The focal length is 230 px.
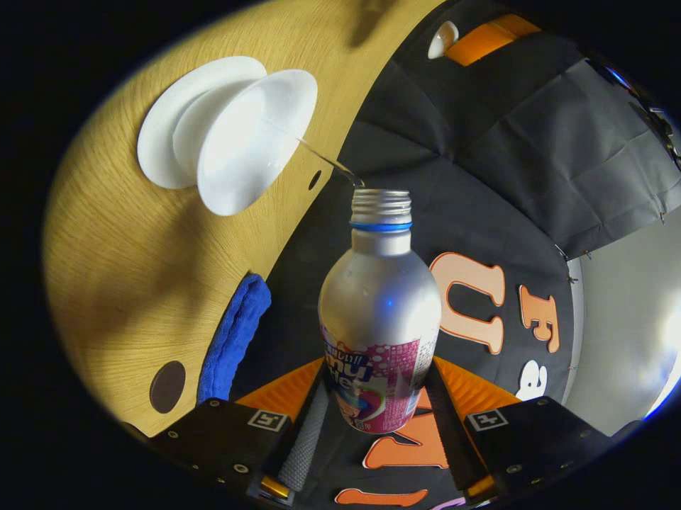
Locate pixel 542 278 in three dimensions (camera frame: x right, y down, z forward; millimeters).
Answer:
(854, 111, 687)

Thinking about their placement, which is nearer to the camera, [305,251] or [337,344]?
[337,344]

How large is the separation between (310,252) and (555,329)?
1052 mm

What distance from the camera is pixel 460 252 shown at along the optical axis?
0.602 meters

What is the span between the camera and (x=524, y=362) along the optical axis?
48.5cm

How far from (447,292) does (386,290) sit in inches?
20.88

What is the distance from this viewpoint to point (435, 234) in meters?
0.614

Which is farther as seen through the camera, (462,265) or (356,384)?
(462,265)

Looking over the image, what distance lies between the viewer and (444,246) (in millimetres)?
601

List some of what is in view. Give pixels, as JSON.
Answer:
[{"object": "teacup", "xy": [254, 145]}, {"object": "towel", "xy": [233, 340]}, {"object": "silver water bottle", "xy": [380, 297]}, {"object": "coaster", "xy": [167, 386]}]

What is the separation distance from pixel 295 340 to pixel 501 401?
17.62 inches

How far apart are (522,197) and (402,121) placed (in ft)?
1.987

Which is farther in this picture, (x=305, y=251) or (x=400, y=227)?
(x=305, y=251)

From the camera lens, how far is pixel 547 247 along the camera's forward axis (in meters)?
0.763

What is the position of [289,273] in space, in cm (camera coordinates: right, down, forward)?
(-11.6, 4.7, 50.6)

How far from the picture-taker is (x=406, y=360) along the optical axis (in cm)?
9.0

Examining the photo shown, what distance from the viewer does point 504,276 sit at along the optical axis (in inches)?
23.89

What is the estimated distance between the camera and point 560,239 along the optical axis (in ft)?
2.656
